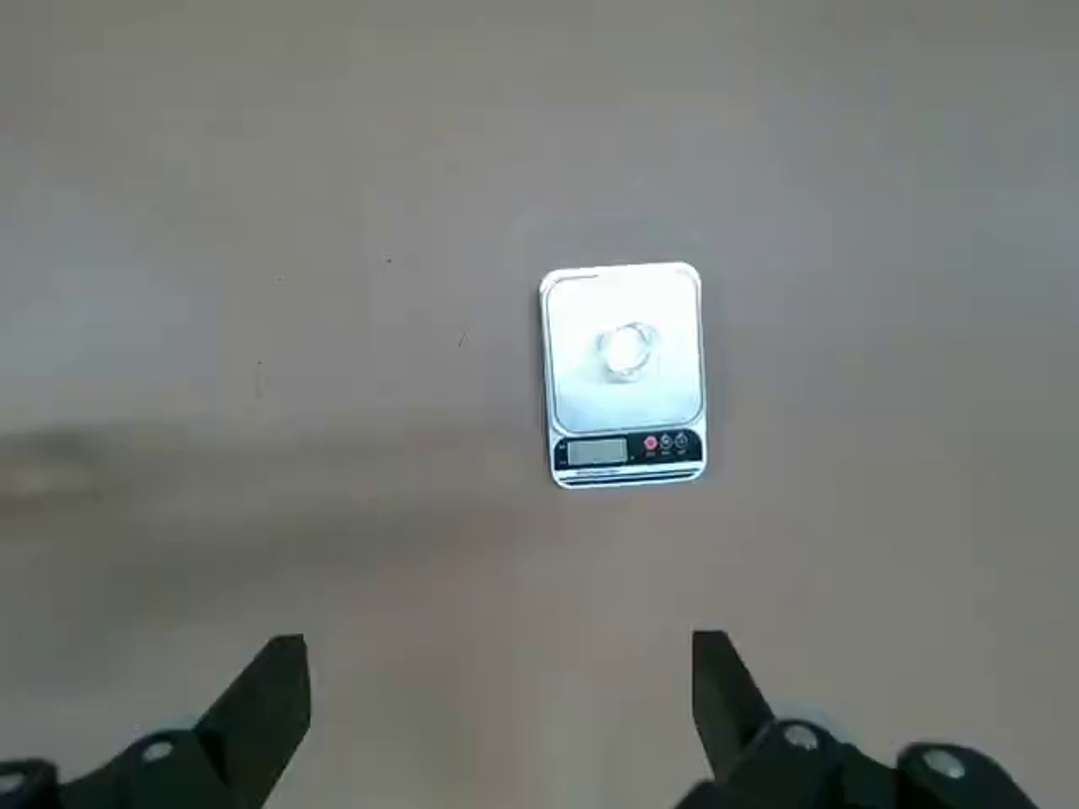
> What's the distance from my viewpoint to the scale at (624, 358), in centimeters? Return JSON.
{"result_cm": 58.9}
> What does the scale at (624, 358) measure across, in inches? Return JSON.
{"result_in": 5.7}
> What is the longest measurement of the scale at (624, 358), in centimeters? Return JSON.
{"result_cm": 20.2}
